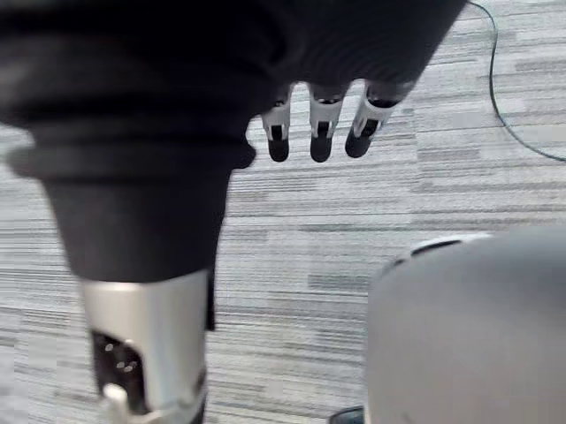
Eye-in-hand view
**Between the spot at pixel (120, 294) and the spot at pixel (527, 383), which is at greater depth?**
The spot at pixel (527, 383) is the farther one.

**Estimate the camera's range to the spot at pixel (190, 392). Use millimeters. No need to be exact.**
105 mm.

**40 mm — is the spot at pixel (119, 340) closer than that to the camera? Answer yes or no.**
No

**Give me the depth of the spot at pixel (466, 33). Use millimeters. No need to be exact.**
Estimated at 661 mm.

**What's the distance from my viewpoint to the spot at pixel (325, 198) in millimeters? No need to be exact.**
Around 627 mm.

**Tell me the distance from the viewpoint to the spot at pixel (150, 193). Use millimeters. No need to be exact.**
The camera is 88 mm from the spot at pixel (150, 193).

